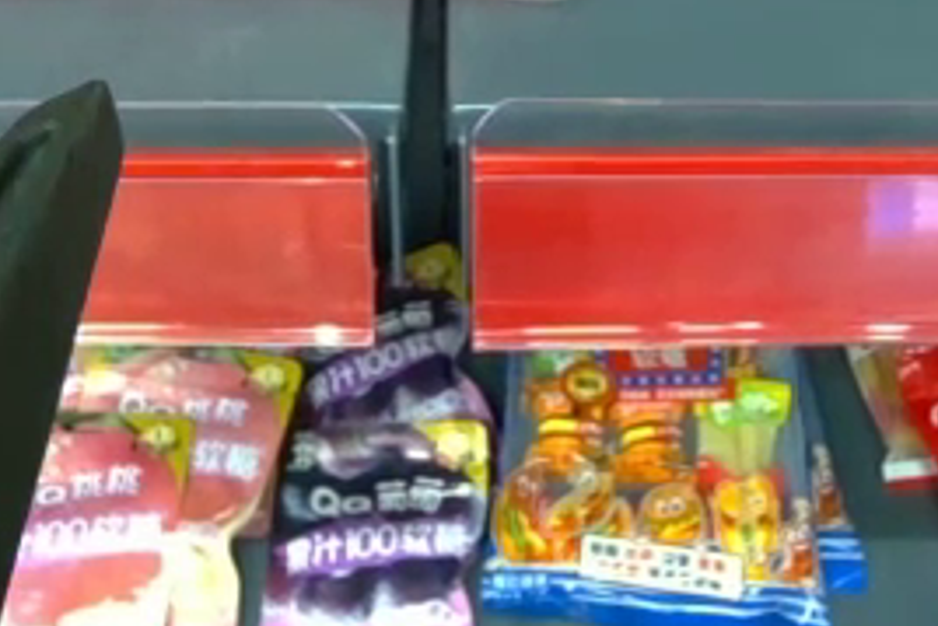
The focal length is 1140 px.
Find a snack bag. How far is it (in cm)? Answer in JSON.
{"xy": [659, 508], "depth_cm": 56.3}
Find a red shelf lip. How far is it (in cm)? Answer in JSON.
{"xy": [649, 246], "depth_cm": 22.1}
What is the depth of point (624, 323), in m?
0.23
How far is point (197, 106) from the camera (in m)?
0.23
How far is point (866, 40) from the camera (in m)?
0.24
